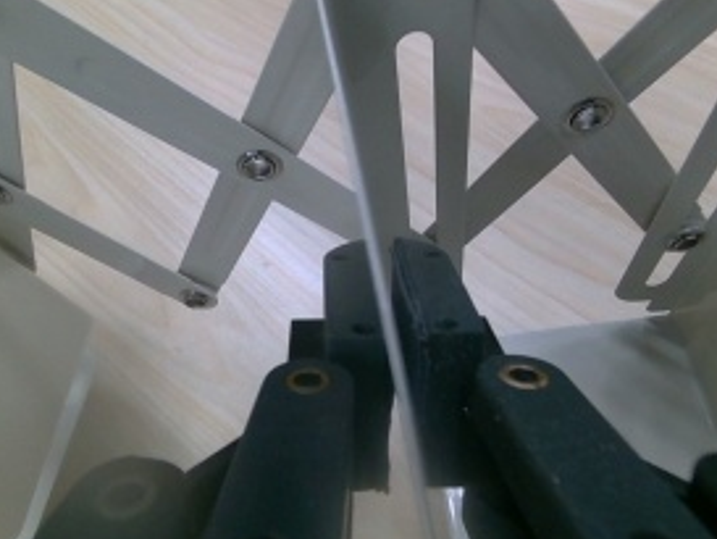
> the camera and the spot at (671, 348) less than 10 cm apart?
No
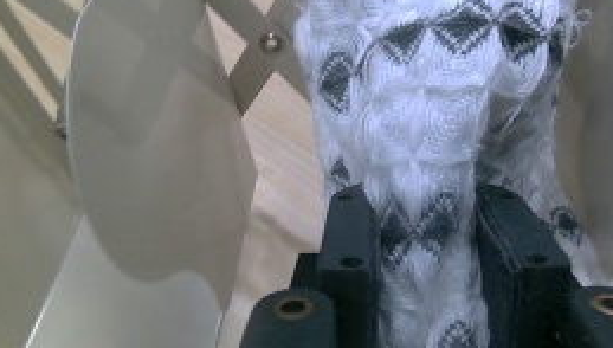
> the camera and the spot at (557, 263) less than 10 cm apart?
Yes
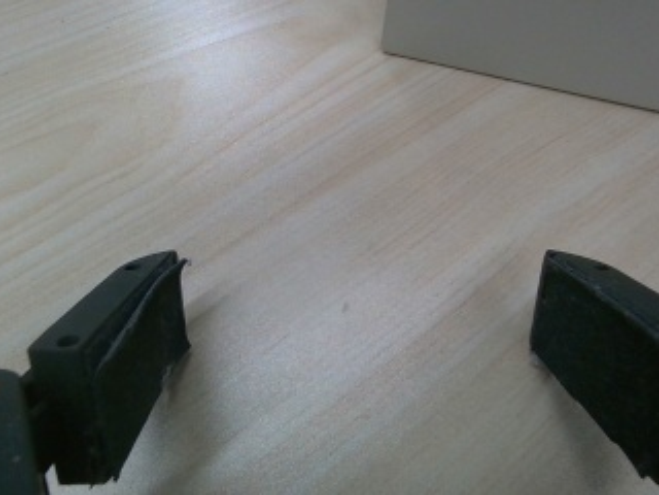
> the camera and the light wooden tabletop seen at (289, 153) less than 5.2 cm apart?
No
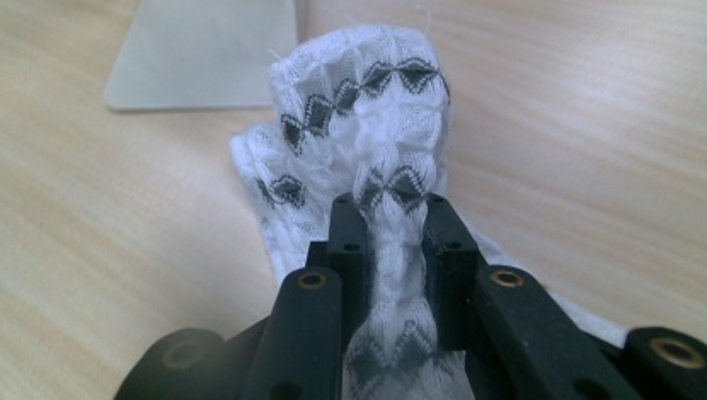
> the camera and the spot at (264, 217) less than 30 cm apart?
Yes
